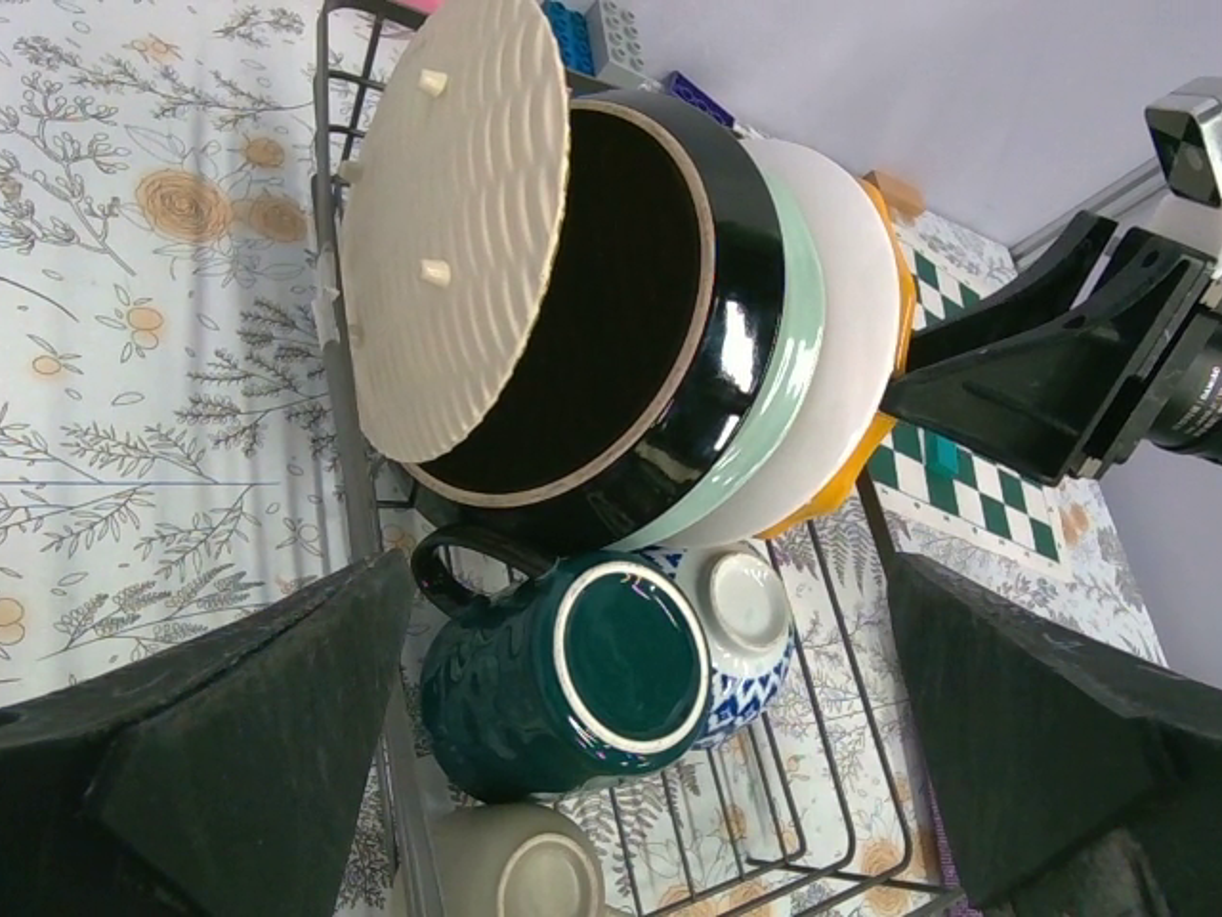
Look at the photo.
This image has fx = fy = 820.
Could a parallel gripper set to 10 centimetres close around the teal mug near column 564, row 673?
yes

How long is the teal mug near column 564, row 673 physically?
Best guess, 11.5 centimetres.

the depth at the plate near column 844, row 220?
About 31.7 centimetres.

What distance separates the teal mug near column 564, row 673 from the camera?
I'd estimate 27.6 centimetres.

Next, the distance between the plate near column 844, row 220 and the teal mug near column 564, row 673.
Close to 19.9 centimetres.

